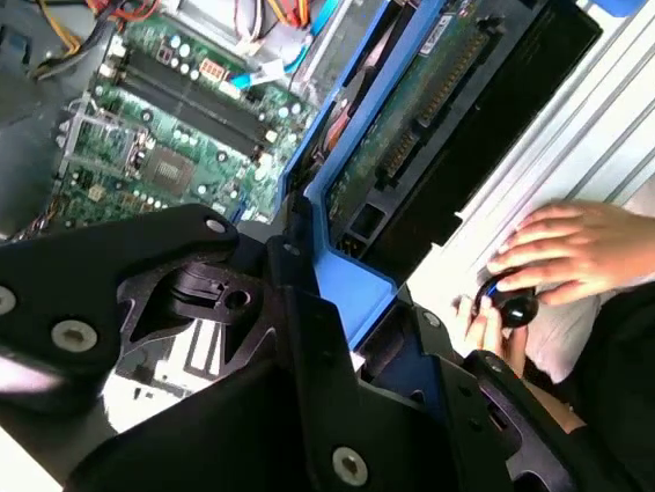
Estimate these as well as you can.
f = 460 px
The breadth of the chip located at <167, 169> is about 1.7 inches.
